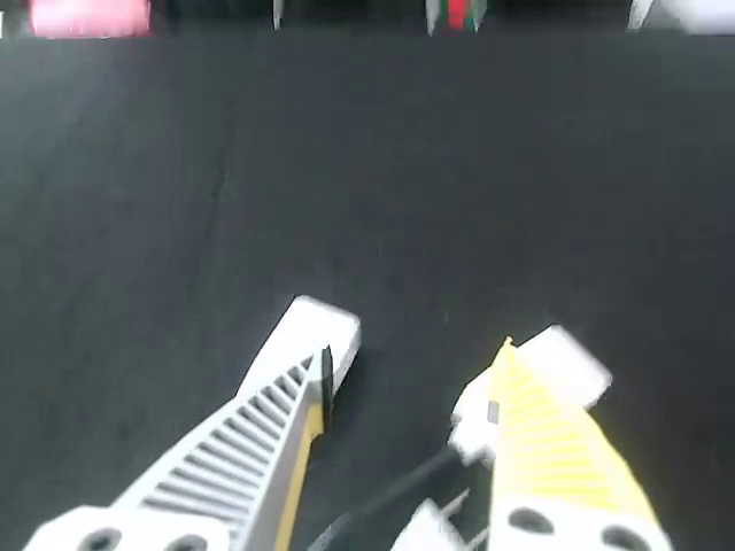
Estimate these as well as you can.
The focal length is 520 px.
* **lens-to-spot at pixel x=664, y=230 distance (meters):** 0.264
* **the spot at pixel x=292, y=220 distance to camera (meters):** 0.268
* **the spot at pixel x=250, y=412 distance to camera (meters):** 0.101
* **the spot at pixel x=463, y=121 minus the spot at pixel x=458, y=288 depth (meters):** 0.074
* **estimated depth of the spot at pixel x=564, y=48 (meters):** 0.364
* **real distance the spot at pixel x=458, y=288 to the spot at pixel x=664, y=230 (meters):** 0.114
* **the spot at pixel x=24, y=52 distance from lens (meters):** 0.363
